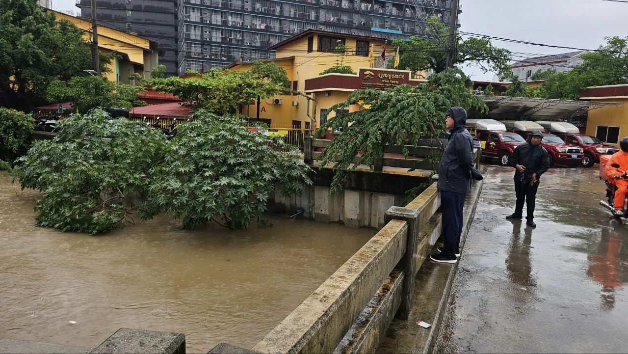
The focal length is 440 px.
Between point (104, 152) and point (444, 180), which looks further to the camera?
point (104, 152)

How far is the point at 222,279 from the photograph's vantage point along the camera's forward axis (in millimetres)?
8352

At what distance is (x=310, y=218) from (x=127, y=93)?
16687mm

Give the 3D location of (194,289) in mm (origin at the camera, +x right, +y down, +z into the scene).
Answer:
(-2115, 1998, 7863)

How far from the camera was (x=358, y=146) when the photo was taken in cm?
835

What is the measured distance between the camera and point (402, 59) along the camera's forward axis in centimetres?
3316

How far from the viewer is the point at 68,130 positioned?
13.1 metres

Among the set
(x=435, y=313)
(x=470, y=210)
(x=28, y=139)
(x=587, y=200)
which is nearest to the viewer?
(x=435, y=313)

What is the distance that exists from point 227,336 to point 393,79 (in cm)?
2048

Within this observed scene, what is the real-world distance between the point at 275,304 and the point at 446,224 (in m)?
3.55

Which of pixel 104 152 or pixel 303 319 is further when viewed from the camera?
pixel 104 152

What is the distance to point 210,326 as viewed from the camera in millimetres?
6559

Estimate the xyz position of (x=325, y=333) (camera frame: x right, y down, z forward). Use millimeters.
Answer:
(54, 765, 2178)

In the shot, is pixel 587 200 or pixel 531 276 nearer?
pixel 531 276

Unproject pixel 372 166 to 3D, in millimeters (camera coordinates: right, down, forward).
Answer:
(1385, -255, 10492)

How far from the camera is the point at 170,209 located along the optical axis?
1010 centimetres

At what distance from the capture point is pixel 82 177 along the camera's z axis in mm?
11203

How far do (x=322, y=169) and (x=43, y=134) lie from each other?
12892mm

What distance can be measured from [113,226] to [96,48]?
1286 cm

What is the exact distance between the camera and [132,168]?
11.7 m

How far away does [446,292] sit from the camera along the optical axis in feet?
13.8

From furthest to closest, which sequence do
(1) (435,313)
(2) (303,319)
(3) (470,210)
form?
(3) (470,210) → (1) (435,313) → (2) (303,319)

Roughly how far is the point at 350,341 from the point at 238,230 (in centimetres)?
890
